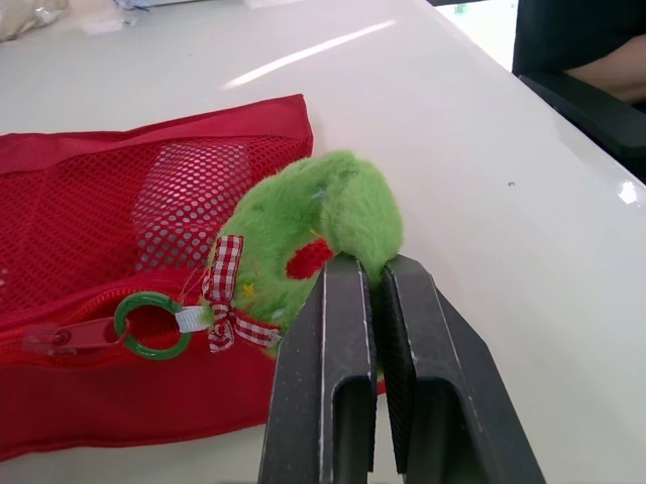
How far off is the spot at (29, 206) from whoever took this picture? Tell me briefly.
7.8 in.
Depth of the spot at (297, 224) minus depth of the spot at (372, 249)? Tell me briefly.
Around 1.1 in deeper.
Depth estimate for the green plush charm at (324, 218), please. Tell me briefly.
4.0 in, roughly.
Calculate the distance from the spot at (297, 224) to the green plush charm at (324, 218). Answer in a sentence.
It comes to 0.6 in.
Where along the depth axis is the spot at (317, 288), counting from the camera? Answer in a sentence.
It's about 3.0 in away.
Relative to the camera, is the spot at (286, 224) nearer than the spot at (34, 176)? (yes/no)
yes
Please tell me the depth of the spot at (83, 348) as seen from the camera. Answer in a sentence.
It's roughly 4.7 in from the lens.
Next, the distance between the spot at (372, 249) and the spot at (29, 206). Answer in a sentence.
That's roughly 7.8 in.
